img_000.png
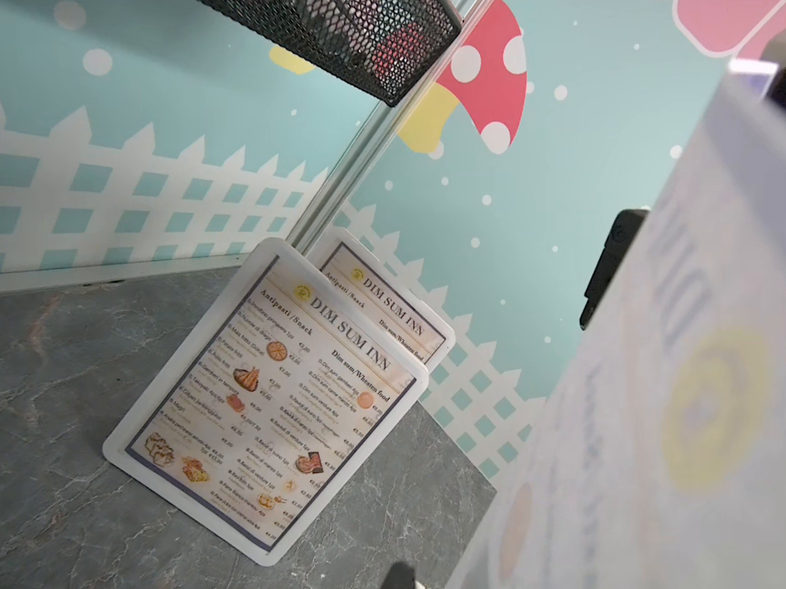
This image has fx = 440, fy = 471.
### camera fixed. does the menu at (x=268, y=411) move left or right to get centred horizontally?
right

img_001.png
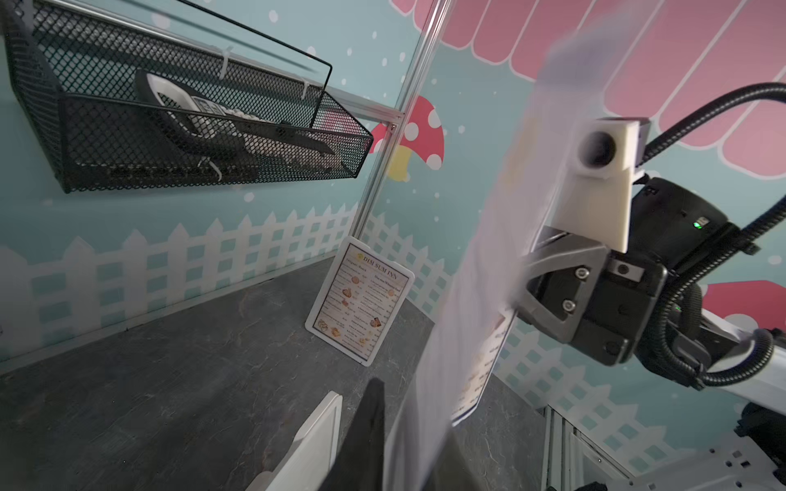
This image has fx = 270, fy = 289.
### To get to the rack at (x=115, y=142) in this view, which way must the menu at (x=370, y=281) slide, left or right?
left

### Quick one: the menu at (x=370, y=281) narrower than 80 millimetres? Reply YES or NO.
NO

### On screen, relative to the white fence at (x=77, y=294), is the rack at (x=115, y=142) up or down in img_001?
up

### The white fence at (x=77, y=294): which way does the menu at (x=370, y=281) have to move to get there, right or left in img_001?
left

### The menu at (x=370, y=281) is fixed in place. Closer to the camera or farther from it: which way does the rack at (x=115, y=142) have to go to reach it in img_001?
farther

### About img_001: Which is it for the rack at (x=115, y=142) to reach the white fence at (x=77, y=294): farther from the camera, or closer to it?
farther

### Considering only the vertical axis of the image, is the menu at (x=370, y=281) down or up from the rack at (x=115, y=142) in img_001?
down

